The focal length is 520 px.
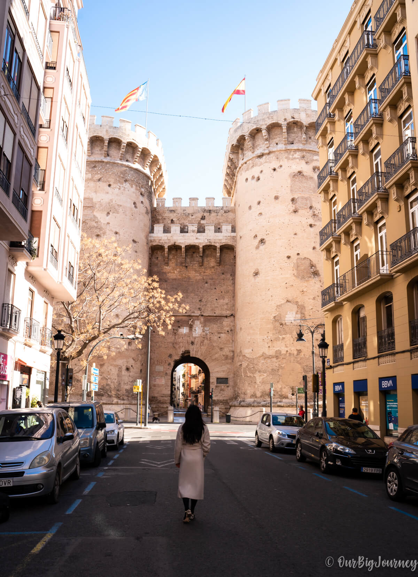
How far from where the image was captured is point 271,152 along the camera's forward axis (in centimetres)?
4269

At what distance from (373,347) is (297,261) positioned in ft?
67.0

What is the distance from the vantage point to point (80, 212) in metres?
29.9

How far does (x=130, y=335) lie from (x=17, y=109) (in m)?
26.2

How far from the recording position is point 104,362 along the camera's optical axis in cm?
4091

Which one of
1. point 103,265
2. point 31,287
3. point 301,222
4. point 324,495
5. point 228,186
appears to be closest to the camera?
point 324,495

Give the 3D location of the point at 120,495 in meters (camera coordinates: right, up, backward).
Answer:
(-1.57, -3.66, -9.27)

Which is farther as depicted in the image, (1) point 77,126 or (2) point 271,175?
(2) point 271,175

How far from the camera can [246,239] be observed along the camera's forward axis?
4297cm

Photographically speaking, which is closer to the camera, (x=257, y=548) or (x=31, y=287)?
(x=257, y=548)

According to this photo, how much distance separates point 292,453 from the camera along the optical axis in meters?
19.1

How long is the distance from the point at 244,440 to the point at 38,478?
17237 mm

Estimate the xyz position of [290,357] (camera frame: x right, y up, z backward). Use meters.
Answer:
(6.07, -5.11, -39.16)

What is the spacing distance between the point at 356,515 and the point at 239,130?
4060 centimetres

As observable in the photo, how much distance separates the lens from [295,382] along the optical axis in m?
38.9

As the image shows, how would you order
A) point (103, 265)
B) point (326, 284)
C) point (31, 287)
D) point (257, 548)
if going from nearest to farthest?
point (257, 548) → point (31, 287) → point (326, 284) → point (103, 265)

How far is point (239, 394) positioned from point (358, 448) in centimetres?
2886

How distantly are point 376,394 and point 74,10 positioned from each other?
24.6m

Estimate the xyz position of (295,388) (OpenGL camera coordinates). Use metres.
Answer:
(6.37, -7.38, -38.78)

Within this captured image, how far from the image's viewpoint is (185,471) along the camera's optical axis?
7129 mm

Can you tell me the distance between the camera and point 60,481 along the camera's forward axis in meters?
8.92

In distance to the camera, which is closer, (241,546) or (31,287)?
(241,546)

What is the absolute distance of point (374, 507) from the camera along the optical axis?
8.70 m
